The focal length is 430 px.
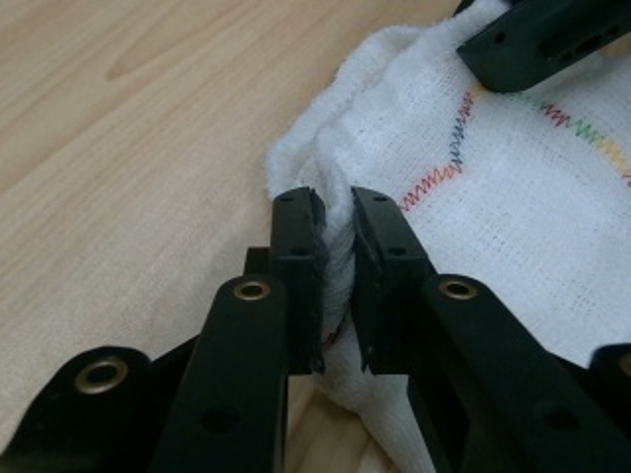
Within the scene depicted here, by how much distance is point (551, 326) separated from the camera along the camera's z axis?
3.78 inches

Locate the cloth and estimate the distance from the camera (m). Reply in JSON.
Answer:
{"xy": [523, 207], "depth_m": 0.107}

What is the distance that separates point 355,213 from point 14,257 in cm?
8.8

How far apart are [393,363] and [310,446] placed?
0.107ft

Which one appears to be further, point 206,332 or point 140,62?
point 140,62

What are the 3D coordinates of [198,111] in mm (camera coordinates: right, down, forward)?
(-36, -39, 131)

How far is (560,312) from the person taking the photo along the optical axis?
0.320 feet

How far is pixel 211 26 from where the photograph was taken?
0.146m

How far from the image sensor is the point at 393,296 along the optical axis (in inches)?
3.06

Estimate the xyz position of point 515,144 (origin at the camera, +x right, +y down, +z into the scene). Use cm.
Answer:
(5.3, -2.4, 11.4)

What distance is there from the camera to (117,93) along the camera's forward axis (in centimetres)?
13.1

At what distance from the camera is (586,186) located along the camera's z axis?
0.112m

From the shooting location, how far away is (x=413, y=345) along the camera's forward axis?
7.8 cm

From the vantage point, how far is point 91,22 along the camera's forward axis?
0.141 meters

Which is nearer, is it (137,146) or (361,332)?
(361,332)

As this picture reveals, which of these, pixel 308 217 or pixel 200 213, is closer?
pixel 308 217

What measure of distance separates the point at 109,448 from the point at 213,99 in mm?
109
